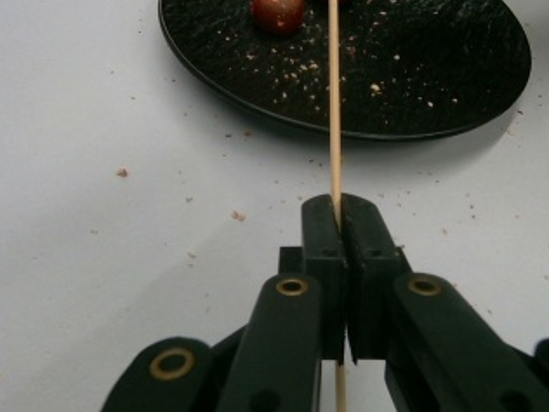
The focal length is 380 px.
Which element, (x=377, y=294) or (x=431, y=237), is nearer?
(x=377, y=294)

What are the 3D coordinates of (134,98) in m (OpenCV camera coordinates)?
(-0.070, -0.054, 0.193)

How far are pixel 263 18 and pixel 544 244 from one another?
18.0 centimetres

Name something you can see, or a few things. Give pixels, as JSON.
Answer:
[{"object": "skewer", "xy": [332, 108]}]

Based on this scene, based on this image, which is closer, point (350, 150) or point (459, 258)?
point (459, 258)

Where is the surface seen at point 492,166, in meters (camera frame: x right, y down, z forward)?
(0.109, -0.020, 0.181)

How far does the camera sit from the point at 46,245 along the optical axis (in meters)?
0.147

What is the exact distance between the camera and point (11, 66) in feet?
0.656

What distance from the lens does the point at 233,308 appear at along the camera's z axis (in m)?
0.136

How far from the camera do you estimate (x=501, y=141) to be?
19.1 cm

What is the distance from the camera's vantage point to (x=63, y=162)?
16.8 cm

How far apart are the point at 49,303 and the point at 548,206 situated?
0.697 ft

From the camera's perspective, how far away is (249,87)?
17.4 cm

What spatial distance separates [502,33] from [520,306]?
0.163 m

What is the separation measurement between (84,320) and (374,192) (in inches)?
4.90

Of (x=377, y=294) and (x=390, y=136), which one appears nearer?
(x=377, y=294)

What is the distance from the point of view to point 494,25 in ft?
0.718

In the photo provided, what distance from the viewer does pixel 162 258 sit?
146 millimetres
